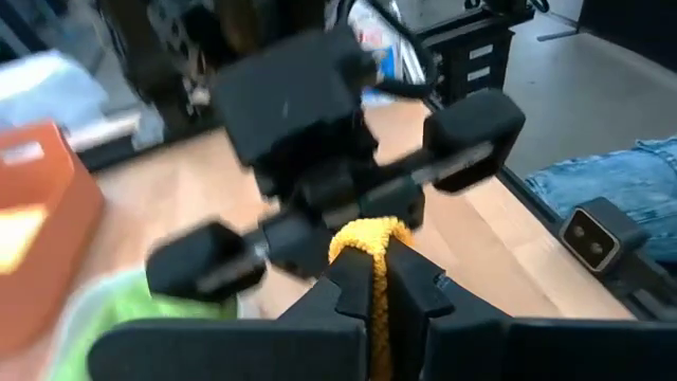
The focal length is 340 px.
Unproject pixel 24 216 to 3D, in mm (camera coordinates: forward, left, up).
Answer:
(421, 392, -27)

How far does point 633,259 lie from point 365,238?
273 millimetres

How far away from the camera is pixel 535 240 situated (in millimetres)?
326

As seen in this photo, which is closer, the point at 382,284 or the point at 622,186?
the point at 382,284

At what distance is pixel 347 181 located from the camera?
149mm

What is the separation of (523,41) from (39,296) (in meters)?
2.480

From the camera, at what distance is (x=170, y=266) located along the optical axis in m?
0.150

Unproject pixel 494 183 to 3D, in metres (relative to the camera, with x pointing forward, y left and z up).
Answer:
(0.384, -0.172, 0.012)

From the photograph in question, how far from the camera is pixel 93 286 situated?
0.294 meters

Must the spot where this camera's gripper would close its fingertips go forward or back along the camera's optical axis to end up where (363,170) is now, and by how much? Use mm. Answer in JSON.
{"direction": "forward", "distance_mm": 42}

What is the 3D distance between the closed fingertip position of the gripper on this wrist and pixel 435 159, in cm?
6.3

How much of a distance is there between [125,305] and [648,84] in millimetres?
2173

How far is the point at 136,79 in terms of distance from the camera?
46.7 centimetres

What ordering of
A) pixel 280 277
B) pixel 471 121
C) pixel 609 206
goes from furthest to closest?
pixel 280 277 → pixel 609 206 → pixel 471 121

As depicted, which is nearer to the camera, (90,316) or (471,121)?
(471,121)

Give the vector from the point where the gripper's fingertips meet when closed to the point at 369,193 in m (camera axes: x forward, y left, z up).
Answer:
(0.046, -0.003, 0.020)

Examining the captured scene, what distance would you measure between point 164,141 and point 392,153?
1.269 ft

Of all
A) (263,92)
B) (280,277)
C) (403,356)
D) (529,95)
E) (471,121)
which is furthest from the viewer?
(529,95)

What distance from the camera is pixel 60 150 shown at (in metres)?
0.475

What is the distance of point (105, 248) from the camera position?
1.454 ft

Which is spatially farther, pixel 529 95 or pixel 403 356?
pixel 529 95

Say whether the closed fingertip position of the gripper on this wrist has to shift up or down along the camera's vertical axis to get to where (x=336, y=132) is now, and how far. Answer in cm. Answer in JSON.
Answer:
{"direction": "up", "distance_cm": 4.2}

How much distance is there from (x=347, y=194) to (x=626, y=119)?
6.016ft

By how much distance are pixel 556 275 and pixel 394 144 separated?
25.0 cm

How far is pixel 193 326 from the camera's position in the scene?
3.4 cm

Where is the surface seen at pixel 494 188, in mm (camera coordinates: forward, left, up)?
(379, -170, 6)

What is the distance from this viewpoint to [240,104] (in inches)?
4.49
